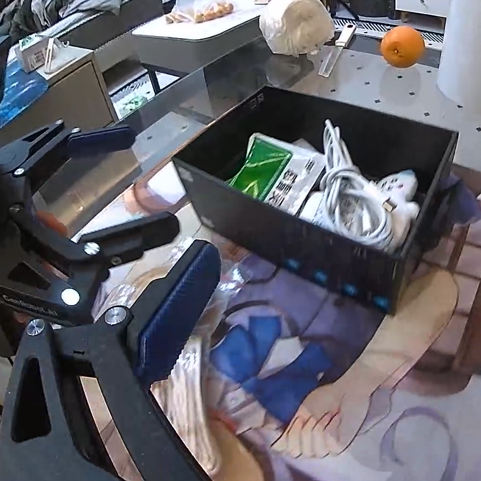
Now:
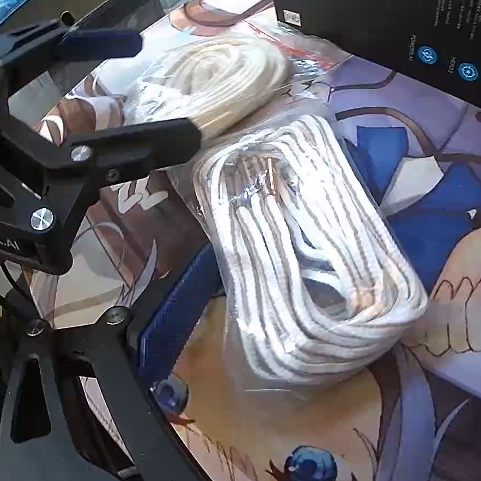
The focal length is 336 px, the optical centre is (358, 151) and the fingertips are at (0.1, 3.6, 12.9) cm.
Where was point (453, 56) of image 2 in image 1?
[310, 265]
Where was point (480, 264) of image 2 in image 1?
[322, 407]
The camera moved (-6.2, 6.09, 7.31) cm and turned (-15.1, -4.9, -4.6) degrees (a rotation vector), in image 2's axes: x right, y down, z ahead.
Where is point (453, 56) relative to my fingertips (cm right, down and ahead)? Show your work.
Match in image 1: (310, 265)
Lens distortion: too large to triangulate
Depth ~ 14.5 cm
Right of the camera ~ 4.4 cm
Down from the camera ~ -4.4 cm
Offset = (right, down, depth) - fingertips = (4.4, -4.4, 14.5) - (0.1, 3.6, 12.9) = (4.3, -8.0, 1.6) cm
Between the fingers? no
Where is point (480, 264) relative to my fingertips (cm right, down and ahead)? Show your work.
Match in image 1: (322, 407)
Lens distortion: too large to triangulate
Depth ~ 11.4 cm
Right of the camera ~ 4.5 cm
Down from the camera ~ 4.2 cm
Offset = (right, down, depth) - fingertips = (4.5, 4.2, 11.4) - (0.1, 3.6, 12.9) = (4.4, 0.6, -1.5) cm
Between the fingers? maybe
